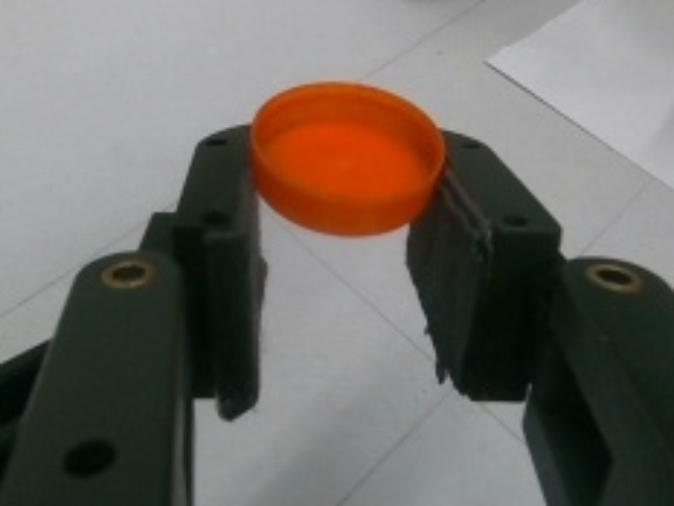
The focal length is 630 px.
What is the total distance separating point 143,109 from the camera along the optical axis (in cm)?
20.5

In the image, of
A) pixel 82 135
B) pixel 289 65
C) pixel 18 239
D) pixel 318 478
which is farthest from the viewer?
pixel 289 65

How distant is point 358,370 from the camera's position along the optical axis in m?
0.160

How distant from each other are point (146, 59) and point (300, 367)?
12.7cm

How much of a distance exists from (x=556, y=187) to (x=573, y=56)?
2.58 inches

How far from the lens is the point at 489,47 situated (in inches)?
9.21

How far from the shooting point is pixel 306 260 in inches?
6.97

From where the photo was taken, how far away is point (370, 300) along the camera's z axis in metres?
0.172

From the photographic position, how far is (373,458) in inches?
5.85

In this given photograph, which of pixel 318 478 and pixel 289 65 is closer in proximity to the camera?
pixel 318 478

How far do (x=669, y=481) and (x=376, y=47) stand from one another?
19.8 centimetres

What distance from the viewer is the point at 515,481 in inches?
5.85

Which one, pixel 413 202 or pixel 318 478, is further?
pixel 318 478

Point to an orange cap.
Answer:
(347, 155)

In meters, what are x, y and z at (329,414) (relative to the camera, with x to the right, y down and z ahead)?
(-0.002, 0.039, 0.153)

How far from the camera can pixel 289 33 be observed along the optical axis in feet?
0.758

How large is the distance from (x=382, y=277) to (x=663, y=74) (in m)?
0.139

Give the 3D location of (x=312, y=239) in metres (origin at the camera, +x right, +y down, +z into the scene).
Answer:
(-0.007, -0.004, 0.181)
